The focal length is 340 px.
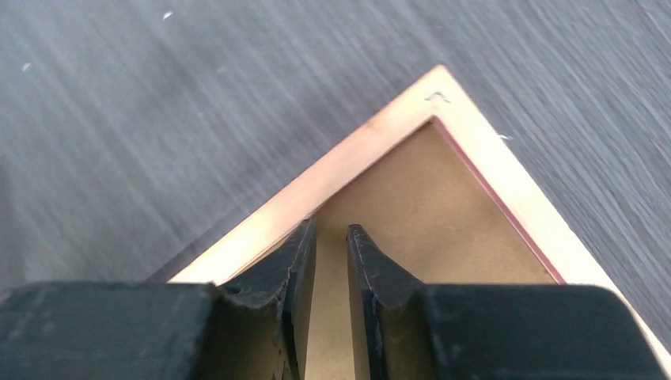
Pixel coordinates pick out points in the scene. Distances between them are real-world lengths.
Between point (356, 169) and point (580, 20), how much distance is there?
0.12m

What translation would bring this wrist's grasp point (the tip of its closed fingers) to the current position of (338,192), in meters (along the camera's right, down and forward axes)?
(0.003, -0.016, 0.006)

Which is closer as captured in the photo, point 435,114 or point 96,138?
point 435,114

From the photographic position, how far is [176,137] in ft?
0.54

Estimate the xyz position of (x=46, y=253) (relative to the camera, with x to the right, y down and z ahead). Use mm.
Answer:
(-144, 31, 167)

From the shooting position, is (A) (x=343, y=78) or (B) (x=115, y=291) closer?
(B) (x=115, y=291)

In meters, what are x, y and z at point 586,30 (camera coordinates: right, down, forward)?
(0.114, -0.074, 0.155)

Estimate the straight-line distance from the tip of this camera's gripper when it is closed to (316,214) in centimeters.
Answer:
1.3

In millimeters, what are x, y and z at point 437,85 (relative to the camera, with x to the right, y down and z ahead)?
(42, -44, 143)

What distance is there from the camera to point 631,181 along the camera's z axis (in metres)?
0.16

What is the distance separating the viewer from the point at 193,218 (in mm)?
165

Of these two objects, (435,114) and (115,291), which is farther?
(435,114)

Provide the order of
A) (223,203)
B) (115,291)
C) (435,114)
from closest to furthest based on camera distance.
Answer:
(115,291) → (435,114) → (223,203)

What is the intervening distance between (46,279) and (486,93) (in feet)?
0.76

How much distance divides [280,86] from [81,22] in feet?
0.33

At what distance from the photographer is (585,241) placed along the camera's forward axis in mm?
160

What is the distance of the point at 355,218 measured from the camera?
15.9cm

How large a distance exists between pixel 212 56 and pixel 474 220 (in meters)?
0.14

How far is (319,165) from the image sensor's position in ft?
0.49

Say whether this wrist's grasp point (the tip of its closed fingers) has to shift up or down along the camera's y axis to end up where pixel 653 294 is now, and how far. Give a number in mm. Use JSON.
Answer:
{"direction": "down", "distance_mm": 32}

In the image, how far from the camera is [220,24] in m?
0.16

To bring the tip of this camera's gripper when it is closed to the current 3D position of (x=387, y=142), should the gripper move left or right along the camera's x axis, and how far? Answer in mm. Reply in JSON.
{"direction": "right", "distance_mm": 24}

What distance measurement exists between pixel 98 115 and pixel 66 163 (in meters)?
0.03

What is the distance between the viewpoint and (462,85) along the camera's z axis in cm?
15.8

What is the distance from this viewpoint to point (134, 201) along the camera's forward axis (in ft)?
0.54

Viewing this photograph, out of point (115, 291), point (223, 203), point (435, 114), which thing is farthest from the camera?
point (223, 203)

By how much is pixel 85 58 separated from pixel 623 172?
0.855 feet
